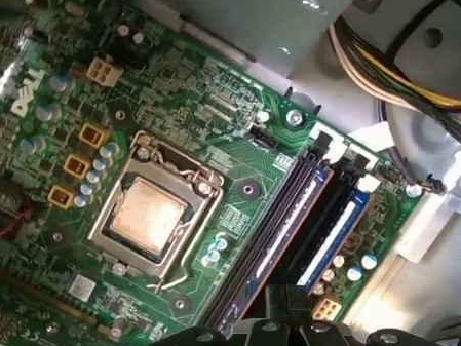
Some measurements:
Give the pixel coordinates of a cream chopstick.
not found

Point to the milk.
not found

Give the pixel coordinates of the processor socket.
[150, 217]

